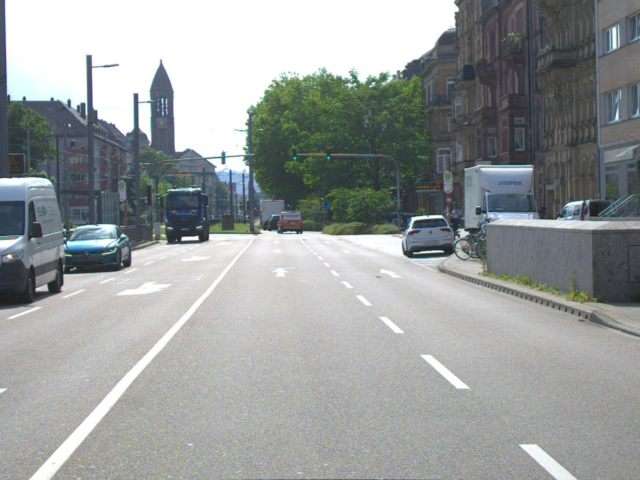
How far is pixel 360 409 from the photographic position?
36.6 ft

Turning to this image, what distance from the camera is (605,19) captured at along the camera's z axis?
226 feet

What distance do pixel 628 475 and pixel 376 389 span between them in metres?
4.34

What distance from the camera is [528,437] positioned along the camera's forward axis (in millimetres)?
9689

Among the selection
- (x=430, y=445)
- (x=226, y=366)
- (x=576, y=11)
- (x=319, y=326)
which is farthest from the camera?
(x=576, y=11)

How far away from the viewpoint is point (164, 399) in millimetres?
11727

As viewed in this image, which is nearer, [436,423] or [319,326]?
[436,423]

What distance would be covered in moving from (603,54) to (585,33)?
410cm

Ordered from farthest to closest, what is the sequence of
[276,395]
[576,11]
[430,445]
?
[576,11]
[276,395]
[430,445]

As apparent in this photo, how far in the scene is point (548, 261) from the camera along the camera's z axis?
90.9 feet

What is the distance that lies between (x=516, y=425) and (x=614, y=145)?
59435 mm

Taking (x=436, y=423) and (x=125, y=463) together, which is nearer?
(x=125, y=463)

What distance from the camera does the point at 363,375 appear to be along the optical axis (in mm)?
13591

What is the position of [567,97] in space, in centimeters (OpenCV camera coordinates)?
(1393, -794, 7703)

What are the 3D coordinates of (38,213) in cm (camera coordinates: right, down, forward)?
(-611, -56, 2978)

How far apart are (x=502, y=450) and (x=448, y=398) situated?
8.59 feet

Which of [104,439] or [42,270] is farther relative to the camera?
[42,270]

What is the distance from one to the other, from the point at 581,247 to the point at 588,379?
11.5m

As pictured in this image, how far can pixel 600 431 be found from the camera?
1004 centimetres

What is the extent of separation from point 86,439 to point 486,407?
136 inches

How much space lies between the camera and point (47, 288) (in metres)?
27.8

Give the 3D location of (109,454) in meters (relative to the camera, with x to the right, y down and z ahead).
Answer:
(-1.38, 1.40, 9.01)

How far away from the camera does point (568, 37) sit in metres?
77.7
